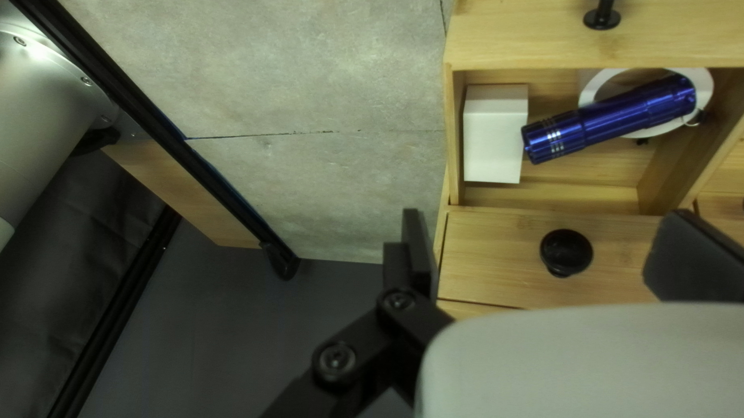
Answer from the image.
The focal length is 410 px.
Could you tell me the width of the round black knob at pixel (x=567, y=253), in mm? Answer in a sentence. The estimated width of the round black knob at pixel (x=567, y=253) is 31 millimeters.
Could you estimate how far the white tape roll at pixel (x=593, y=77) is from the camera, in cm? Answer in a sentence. The depth of the white tape roll at pixel (x=593, y=77) is 23.4 centimeters.
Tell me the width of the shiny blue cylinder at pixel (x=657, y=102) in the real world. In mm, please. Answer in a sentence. A gripper closing on the shiny blue cylinder at pixel (x=657, y=102) needs an opening of about 22 millimeters.
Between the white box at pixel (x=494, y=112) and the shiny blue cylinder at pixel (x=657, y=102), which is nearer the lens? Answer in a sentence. Looking at the shiny blue cylinder at pixel (x=657, y=102) and the white box at pixel (x=494, y=112), what sits nearer the lens is the shiny blue cylinder.
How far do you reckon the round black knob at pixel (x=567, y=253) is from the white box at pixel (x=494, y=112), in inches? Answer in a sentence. The distance from the round black knob at pixel (x=567, y=253) to the white box at pixel (x=494, y=112) is 3.9 inches.
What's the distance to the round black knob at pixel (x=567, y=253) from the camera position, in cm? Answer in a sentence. The estimated depth of the round black knob at pixel (x=567, y=253) from the camera is 25.4 centimeters.
